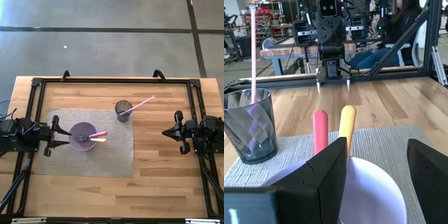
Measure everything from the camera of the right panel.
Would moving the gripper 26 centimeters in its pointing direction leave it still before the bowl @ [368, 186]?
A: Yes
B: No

B

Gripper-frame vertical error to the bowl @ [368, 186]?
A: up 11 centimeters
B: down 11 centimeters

B

